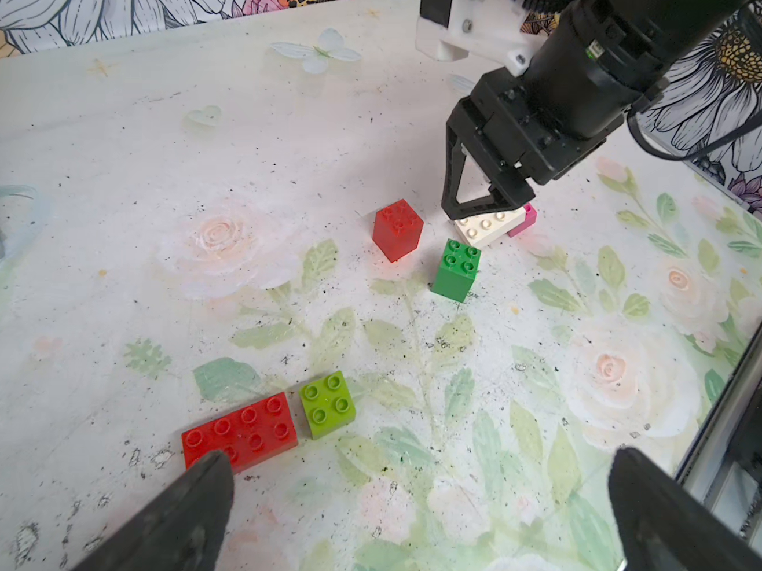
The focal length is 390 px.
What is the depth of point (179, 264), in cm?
32.1
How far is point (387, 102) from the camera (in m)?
0.499
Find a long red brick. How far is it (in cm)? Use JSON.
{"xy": [242, 430], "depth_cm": 24.7}
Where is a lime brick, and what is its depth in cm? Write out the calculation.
Location: (329, 402)
Edge pixels: (305, 413), (351, 396)
Apparent span = √((351 - 305)² + (413 - 396)²) = 49 px
Actual span ≈ 3.1 cm
Distance = focal length × actual span / apparent span = 390 × 3.1 / 49 = 24.7 cm
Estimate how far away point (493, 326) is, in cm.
34.3
